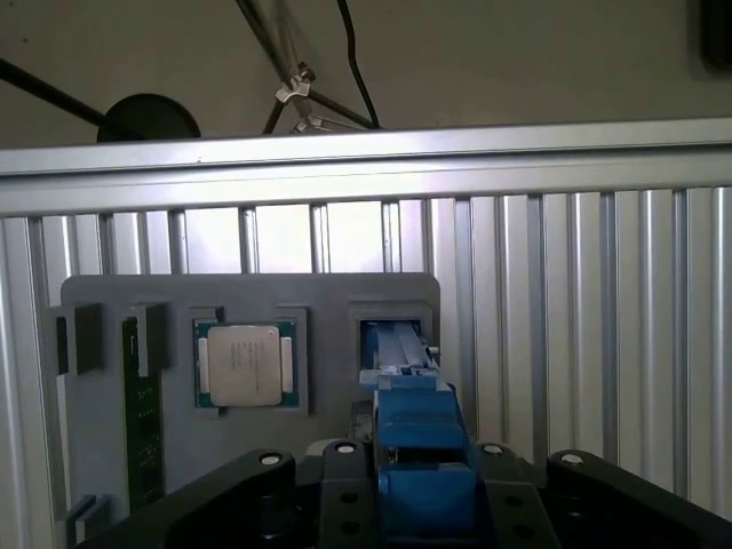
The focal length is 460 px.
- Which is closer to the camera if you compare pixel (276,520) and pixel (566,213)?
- Pixel (276,520), it seems.
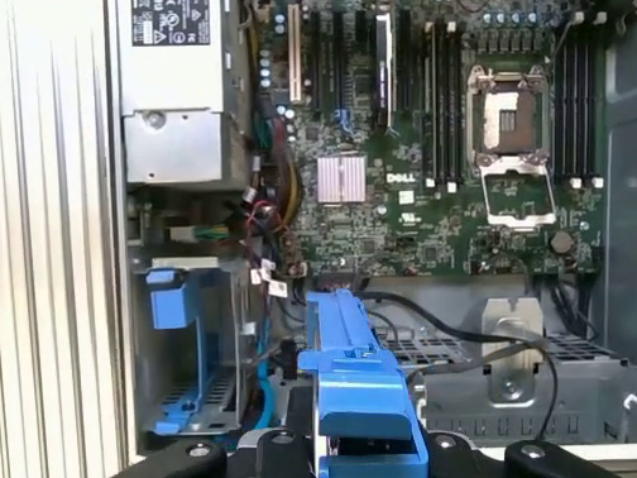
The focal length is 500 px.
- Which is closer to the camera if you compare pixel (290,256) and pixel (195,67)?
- Pixel (195,67), it seems.
